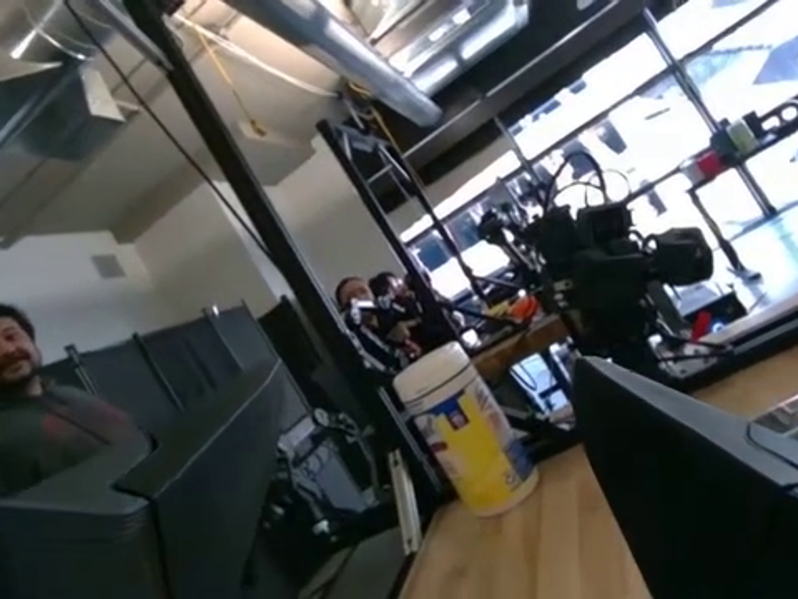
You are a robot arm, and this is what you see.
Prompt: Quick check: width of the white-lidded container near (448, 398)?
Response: 102 mm.

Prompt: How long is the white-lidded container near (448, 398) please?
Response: 220 mm.

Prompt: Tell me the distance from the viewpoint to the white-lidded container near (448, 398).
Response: 687 mm.

